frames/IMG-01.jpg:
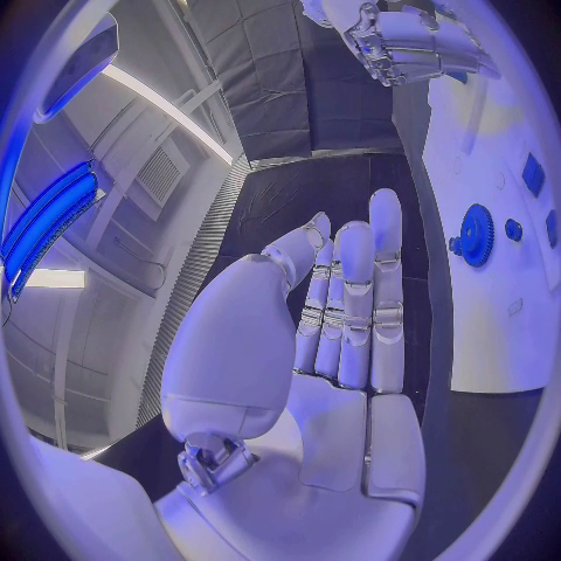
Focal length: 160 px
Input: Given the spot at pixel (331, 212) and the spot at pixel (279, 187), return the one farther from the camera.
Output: Given the spot at pixel (331, 212) and the spot at pixel (279, 187), the farther one from the lens is the spot at pixel (279, 187).
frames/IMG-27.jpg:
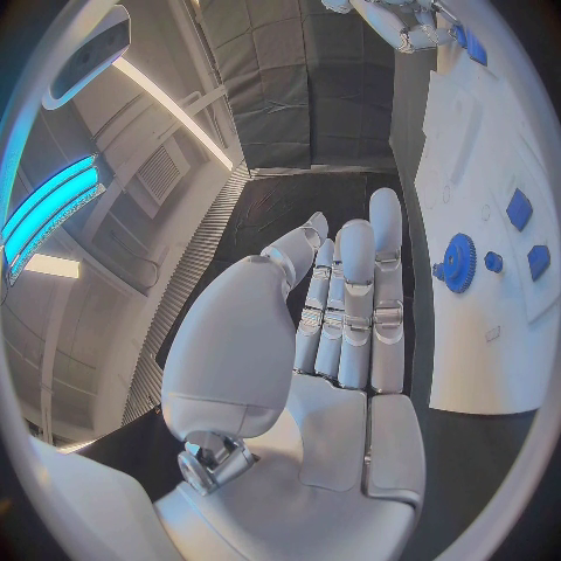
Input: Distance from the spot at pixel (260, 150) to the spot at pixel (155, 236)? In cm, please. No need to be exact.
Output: In the real scene, the spot at pixel (155, 236) and the spot at pixel (260, 150) are separated by 143cm, point to point.
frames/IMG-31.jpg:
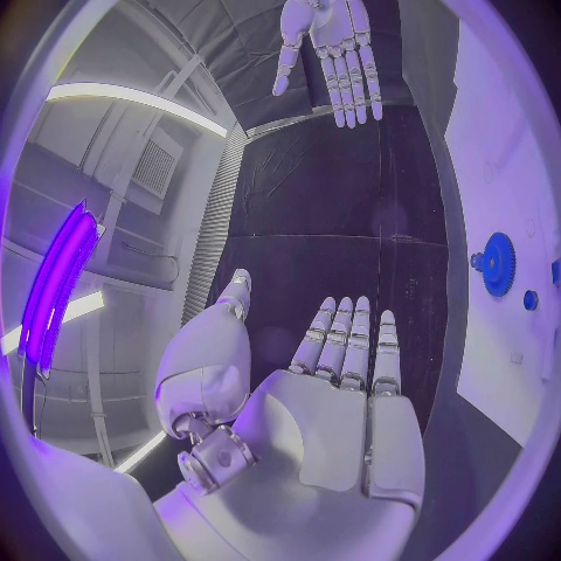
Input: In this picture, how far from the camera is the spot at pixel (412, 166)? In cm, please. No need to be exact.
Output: The spot at pixel (412, 166) sits 59cm from the camera.
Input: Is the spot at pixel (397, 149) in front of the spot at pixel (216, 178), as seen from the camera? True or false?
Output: true
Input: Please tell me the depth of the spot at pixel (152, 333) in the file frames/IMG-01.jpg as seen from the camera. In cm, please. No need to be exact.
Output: The spot at pixel (152, 333) in the file frames/IMG-01.jpg has a depth from the camera of 118cm.
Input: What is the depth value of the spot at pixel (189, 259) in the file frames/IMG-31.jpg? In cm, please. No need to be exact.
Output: From the look of it, the spot at pixel (189, 259) in the file frames/IMG-31.jpg is 137cm from the camera.
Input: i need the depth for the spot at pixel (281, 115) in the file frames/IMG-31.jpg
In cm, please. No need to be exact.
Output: The spot at pixel (281, 115) in the file frames/IMG-31.jpg sits 99cm from the camera.
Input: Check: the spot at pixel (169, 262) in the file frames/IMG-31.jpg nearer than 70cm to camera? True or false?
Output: false
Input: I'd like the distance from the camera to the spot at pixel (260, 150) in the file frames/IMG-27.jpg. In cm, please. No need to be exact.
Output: The distance between the lens and the spot at pixel (260, 150) in the file frames/IMG-27.jpg is 122cm.
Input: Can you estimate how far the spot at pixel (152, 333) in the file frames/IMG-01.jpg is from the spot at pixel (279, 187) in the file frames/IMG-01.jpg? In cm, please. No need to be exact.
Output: distance from the spot at pixel (279, 187) in the file frames/IMG-01.jpg to the spot at pixel (152, 333) in the file frames/IMG-01.jpg is roughly 155cm
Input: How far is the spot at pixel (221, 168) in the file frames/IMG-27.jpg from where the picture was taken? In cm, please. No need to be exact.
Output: The spot at pixel (221, 168) in the file frames/IMG-27.jpg sits 185cm from the camera.
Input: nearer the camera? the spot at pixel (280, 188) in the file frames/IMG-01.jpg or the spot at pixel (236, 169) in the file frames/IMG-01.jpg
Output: Of the spot at pixel (280, 188) in the file frames/IMG-01.jpg and the spot at pixel (236, 169) in the file frames/IMG-01.jpg, nearest the camera position is the spot at pixel (280, 188) in the file frames/IMG-01.jpg.
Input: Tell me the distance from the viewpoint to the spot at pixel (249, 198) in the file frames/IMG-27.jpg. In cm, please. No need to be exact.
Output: In camera coordinates, the spot at pixel (249, 198) in the file frames/IMG-27.jpg has a depth of 132cm.
